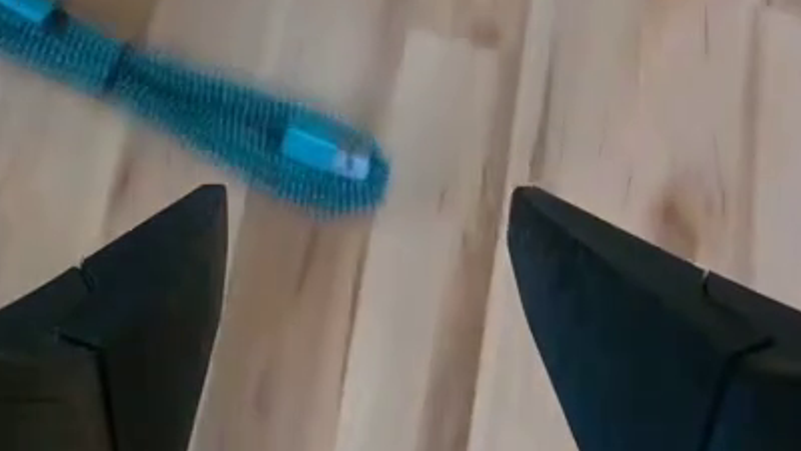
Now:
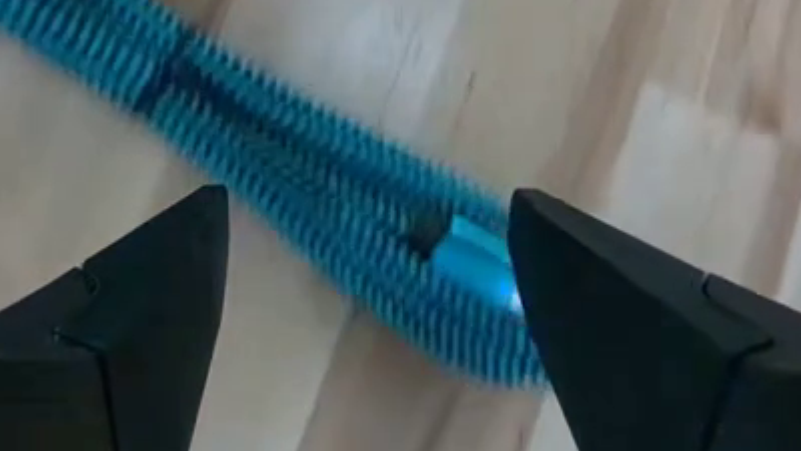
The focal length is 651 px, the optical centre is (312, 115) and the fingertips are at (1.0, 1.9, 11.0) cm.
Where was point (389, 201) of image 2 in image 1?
[255, 125]
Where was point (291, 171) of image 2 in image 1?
[196, 117]
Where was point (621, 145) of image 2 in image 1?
[399, 71]
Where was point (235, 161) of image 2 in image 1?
[163, 117]
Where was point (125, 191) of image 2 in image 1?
[102, 147]
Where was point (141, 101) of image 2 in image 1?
[103, 93]
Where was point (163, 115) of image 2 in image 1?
[116, 98]
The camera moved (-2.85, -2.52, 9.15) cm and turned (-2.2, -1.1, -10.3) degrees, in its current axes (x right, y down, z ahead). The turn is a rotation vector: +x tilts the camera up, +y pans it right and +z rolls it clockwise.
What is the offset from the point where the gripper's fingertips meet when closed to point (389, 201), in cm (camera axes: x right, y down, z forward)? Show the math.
Same point in image 1: (255, 125)
Lens distortion: small
Corrected for the turn = (255, 125) rotated by (2.2, 1.1, 10.3) degrees = (269, 91)
Parallax in x = 269 - 389 = -120 px
Pixels from centre = 269 - 312 = -43 px
Depth = (focal length × move right - pixels from centre × move ahead) / parallax = (651 × (-2.85) - (-43) × 9.15) / (-120) = (-1855.35 - (-393.45)) / (-120) = -1461.9 / (-120) = 12.2 cm
Right of the camera = (x - centre x) × depth / focal length = (389 - 312) × 12.2 / 651 = 1.4 cm
Down from the camera = (y - centre y) × depth / focal length = (201 - 115) × 12.2 / 651 = 1.6 cm
From the fingertips = (right, down, depth) - fingertips = (1.4, 1.6, 12.2) - (1.0, 1.9, 11.0) = (0.4, -0.3, 1.2) cm
Would closing now pinch that exact spot? maybe
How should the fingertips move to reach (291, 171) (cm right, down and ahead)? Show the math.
Same point in image 1: (196, 117)
Lens distortion: small
Corrected for the turn = (196, 117) rotated by (2.2, 1.1, 10.3) degrees = (212, 73)
Parallax in y = 73 - 171 = -98 px
Pixels from centre = 73 - 115 = -42 px
Depth = (focal length × move down - pixels from centre × move ahead) / parallax = (651 × (-2.52) - (-42) × 9.15) / (-98) = (-1640.52 - (-384.3)) / (-98) = -1256.22 / (-98) = 12.8 cm
Right of the camera = (x - centre x) × depth / focal length = (291 - 312) × 12.8 / 651 = -0.4 cm
Down from the camera = (y - centre y) × depth / focal length = (171 - 115) × 12.8 / 651 = 1.1 cm
From the fingertips = (right, down, depth) - fingertips = (-0.4, 1.1, 12.8) - (1.0, 1.9, 11.0) = (-1.4, -0.8, 1.8) cm
Would closing now pinch that exact spot? no
